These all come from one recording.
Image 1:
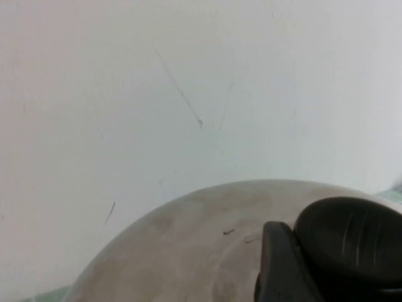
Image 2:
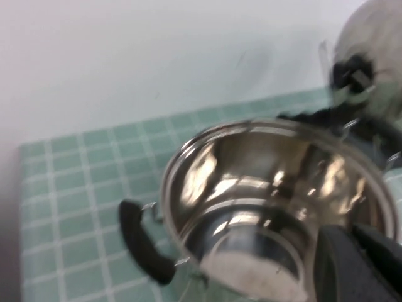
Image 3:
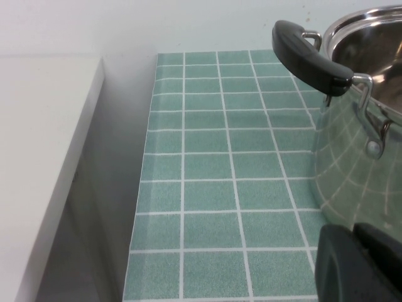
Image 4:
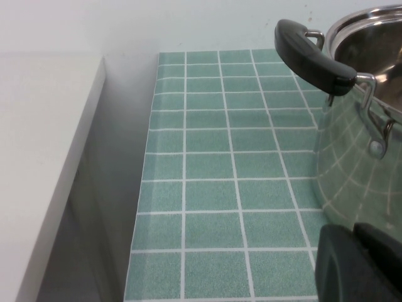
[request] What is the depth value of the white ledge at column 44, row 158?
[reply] 14.7 inches
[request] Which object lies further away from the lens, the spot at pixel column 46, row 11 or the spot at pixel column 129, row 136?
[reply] the spot at pixel column 129, row 136
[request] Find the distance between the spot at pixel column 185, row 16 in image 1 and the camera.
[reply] 16.1 inches
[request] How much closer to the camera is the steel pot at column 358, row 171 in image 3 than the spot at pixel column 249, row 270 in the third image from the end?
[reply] 7.3 inches
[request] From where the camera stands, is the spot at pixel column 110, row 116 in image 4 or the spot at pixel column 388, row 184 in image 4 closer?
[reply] the spot at pixel column 388, row 184 in image 4
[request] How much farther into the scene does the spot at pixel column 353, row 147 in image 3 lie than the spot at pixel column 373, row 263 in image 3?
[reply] 6.5 inches
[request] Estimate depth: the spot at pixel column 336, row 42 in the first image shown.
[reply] 21.5 inches
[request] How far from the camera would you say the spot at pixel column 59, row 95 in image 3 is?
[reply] 18.6 inches
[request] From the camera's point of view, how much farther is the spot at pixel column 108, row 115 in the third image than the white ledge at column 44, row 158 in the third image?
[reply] 10.1 inches
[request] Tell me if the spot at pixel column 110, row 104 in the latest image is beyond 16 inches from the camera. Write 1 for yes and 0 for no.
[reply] 1
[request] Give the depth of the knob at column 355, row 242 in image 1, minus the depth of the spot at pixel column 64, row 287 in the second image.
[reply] -12.8 inches
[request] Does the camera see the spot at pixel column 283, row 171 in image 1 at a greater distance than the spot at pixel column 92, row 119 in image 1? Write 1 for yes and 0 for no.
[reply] 1
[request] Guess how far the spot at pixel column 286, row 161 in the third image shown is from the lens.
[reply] 14.7 inches
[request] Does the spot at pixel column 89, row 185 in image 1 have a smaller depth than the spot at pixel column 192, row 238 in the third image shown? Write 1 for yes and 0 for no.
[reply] 0
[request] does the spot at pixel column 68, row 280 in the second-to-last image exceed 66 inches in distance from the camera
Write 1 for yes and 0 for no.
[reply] 0
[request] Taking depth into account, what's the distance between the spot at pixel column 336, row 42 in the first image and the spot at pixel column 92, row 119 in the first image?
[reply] 14.4 inches
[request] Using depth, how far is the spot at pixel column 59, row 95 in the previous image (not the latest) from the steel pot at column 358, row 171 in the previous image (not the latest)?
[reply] 14.3 inches
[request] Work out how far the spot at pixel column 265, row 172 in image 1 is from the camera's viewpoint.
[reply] 23.0 inches
